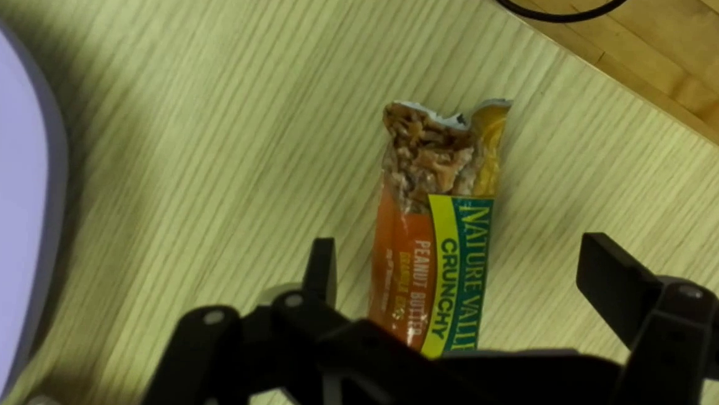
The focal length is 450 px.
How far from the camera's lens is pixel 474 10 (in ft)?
0.554

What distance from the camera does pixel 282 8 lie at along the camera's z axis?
0.170 m

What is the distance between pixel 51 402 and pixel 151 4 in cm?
15.8

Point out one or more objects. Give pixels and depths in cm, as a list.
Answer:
- table (220, 139): 17.8 cm
- purple tray (49, 151): 14.9 cm
- wrapped granola bar (437, 251): 15.5 cm

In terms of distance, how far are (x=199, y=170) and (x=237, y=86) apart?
0.118ft

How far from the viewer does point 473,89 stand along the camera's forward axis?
0.173 m

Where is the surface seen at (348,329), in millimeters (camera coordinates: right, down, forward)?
(-2, 26, 94)

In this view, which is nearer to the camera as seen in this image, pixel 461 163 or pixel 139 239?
pixel 461 163

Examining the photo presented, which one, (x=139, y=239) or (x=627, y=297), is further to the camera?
(x=139, y=239)

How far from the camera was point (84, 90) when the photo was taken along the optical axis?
0.176 m

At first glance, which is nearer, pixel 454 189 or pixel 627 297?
pixel 627 297

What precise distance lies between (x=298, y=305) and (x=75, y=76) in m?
0.135

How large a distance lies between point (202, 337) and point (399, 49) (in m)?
0.124

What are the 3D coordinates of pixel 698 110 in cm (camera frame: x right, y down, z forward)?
(66.3, -18.0, 86.6)

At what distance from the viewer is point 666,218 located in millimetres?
178

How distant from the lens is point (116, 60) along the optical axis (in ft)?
0.570

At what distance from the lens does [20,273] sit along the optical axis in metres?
0.184

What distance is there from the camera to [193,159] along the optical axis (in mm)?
179
